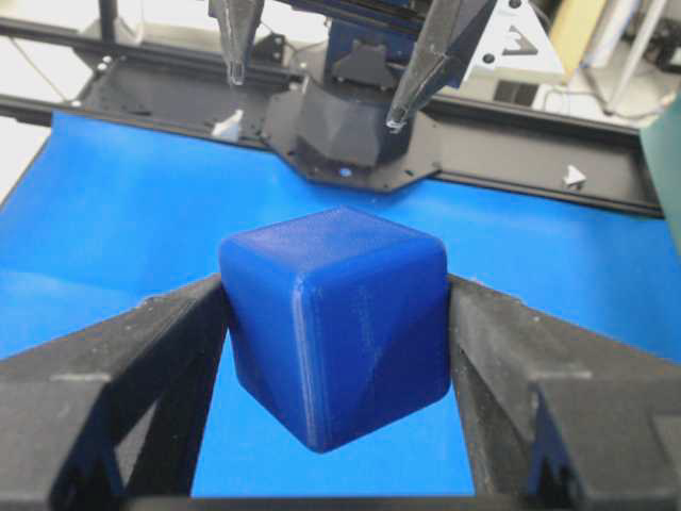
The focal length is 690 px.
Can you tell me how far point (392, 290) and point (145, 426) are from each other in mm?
55

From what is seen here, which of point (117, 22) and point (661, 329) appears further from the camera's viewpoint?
point (117, 22)

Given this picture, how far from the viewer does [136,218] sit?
654mm

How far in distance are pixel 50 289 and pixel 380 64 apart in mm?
381

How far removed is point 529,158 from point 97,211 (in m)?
0.497

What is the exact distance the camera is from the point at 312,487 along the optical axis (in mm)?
488

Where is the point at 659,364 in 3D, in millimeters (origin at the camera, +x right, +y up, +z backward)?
(44, -13, -93)

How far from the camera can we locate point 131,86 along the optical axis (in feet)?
2.727

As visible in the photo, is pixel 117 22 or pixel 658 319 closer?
pixel 658 319

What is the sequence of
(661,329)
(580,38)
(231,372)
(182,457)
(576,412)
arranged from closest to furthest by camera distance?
(576,412) → (182,457) → (231,372) → (661,329) → (580,38)

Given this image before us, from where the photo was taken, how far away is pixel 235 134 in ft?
2.482

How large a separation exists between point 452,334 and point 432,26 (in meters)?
0.191

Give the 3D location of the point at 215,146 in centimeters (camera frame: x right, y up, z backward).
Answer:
(-13.0, 12.9, -75.1)

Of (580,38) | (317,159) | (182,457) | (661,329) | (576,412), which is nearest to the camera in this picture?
(576,412)

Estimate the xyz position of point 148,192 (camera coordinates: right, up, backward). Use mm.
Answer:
(-185, 72, -683)

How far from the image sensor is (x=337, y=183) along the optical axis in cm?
71.8

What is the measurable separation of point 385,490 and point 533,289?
0.269 meters

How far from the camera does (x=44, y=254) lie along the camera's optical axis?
23.83 inches

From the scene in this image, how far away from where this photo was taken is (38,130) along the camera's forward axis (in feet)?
2.459

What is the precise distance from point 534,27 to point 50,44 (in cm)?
79.5

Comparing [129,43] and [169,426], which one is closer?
[169,426]

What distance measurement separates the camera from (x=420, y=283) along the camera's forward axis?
14.6 cm

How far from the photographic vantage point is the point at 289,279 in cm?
13.4
